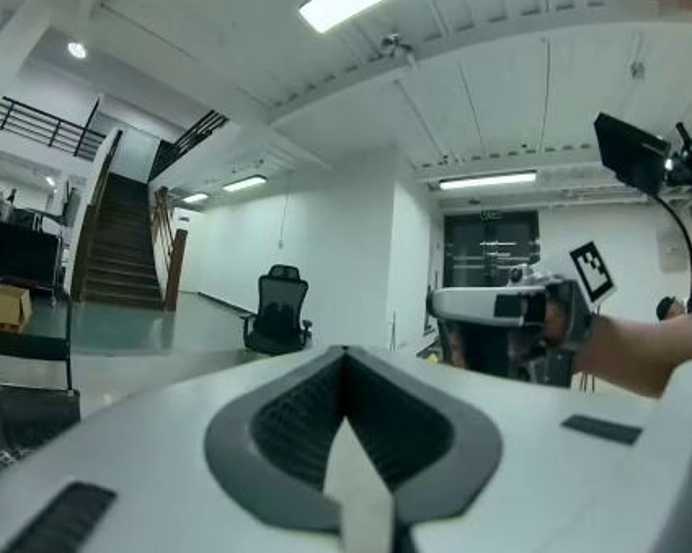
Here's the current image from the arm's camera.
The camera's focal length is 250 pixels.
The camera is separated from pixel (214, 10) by 99.0 cm.
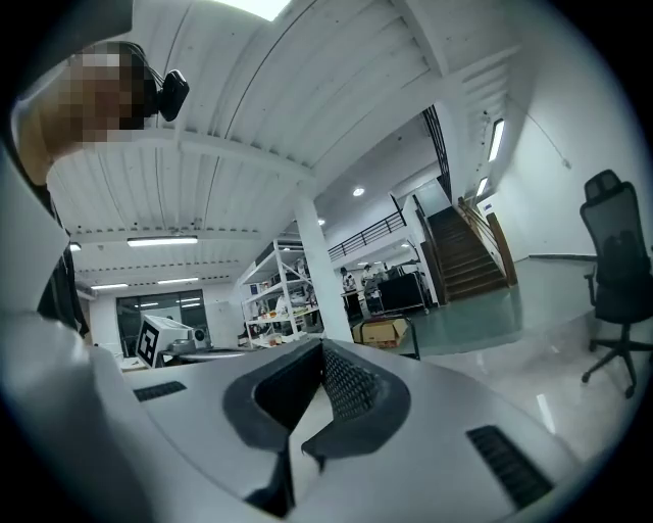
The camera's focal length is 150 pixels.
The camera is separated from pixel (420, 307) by 291.1 cm.
